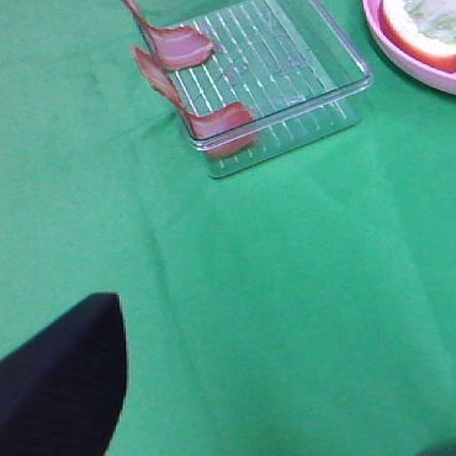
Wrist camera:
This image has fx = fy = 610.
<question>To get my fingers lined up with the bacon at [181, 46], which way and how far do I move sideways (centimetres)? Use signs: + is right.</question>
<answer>-9.5</answer>
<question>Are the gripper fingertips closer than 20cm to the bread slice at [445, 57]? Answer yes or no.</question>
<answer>no</answer>
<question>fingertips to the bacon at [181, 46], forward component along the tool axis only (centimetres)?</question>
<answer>40.5</answer>
